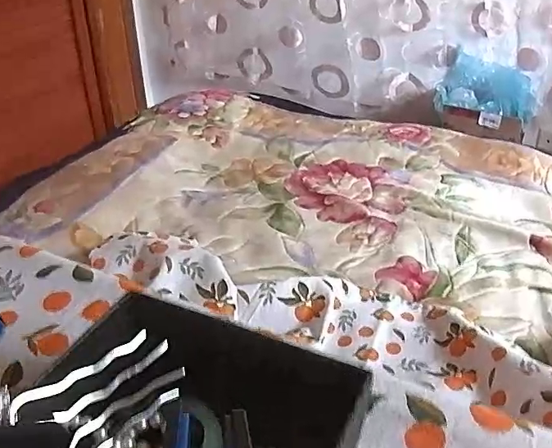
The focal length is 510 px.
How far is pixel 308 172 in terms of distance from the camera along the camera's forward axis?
3.664 ft

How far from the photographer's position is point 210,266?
0.661 metres

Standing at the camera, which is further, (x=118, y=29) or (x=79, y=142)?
(x=118, y=29)

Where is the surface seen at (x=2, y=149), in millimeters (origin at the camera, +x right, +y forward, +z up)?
(-606, 1017, 188)

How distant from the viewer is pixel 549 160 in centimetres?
114.7

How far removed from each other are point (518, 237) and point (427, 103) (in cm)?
112.9

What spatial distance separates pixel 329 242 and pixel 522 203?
0.471m

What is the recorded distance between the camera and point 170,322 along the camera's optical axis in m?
0.231

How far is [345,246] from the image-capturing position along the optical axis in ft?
2.843

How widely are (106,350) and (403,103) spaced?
6.228 ft

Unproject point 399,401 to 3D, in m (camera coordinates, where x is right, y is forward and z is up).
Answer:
(0.066, 0.247, -0.090)

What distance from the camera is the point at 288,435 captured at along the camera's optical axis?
215 millimetres

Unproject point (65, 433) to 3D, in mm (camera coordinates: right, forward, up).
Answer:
(-60, 127, -60)

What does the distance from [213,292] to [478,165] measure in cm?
78.8

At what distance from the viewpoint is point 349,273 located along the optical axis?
0.798 meters

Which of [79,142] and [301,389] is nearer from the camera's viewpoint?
[301,389]

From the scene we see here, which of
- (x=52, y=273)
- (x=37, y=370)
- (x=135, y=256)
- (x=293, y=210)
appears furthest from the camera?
(x=293, y=210)

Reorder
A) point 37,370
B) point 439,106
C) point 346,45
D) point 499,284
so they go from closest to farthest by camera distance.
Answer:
point 37,370
point 499,284
point 439,106
point 346,45

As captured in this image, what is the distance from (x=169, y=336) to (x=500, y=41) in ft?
6.142

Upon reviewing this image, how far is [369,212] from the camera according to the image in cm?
97.0

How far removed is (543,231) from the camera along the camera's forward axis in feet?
3.029

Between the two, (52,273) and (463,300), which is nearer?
(52,273)

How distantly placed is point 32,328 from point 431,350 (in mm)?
509
